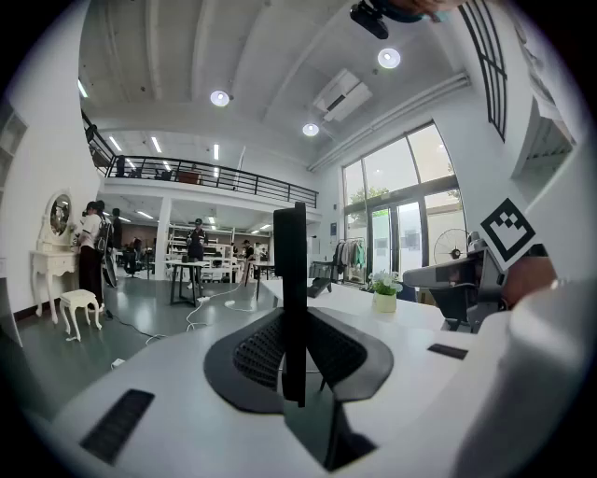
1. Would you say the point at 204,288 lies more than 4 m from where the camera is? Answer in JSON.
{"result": false}
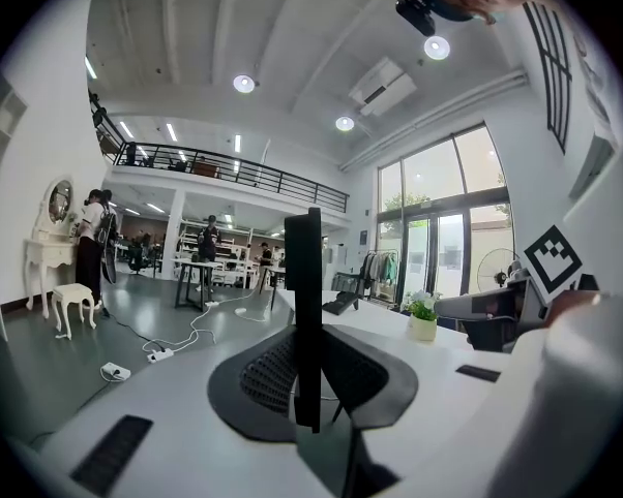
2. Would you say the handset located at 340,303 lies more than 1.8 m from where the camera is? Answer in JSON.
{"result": false}
